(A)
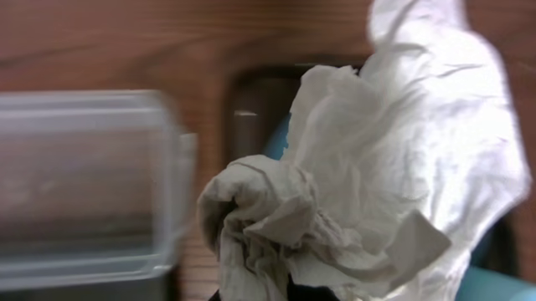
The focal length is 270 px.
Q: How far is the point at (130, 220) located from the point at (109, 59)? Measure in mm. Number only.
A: 178
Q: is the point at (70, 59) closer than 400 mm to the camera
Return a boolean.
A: true
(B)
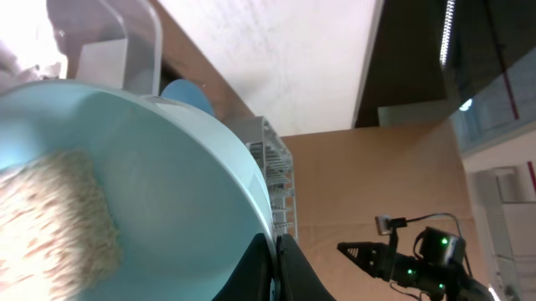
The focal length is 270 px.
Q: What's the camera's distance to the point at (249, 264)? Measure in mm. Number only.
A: 72
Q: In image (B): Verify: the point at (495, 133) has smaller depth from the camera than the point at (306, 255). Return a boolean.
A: false
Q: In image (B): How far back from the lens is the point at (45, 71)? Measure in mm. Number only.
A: 220
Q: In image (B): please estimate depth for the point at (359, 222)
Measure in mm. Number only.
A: 1130
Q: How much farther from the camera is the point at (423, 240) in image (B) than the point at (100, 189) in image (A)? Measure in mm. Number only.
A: 250
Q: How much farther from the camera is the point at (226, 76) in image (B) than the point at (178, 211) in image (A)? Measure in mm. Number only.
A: 423
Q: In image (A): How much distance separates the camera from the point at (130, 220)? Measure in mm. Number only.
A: 279
